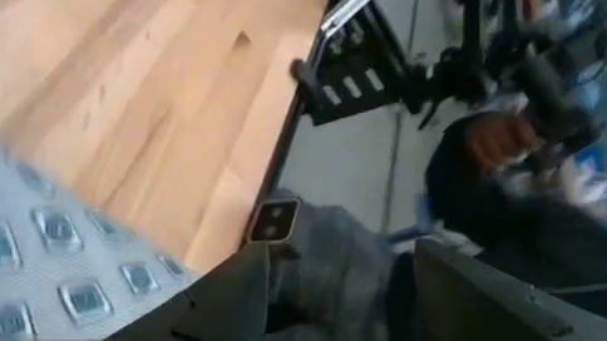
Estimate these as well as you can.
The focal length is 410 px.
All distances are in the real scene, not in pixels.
Kindly provide the distance between the spot at pixel (28, 16) and the spot at pixel (0, 149).
roughly 8 cm
What distance separates the spot at pixel (507, 26) from the camera?
Somewhere near 63 cm.
So how far away from us is the spot at pixel (82, 314) in this picture?
The camera is 22 cm from the spot at pixel (82, 314).
What's the extra depth of the spot at pixel (488, 231) beyond the spot at pixel (28, 16)?
By about 33 cm.
what depth is the spot at pixel (30, 148) at
Close to 22 cm.
Compute the depth of the spot at pixel (0, 149) in camera coordinates.
Depth: 21 cm.
Please tell me the depth of the spot at pixel (457, 300) as seen from the camera.
I'd estimate 8 cm.
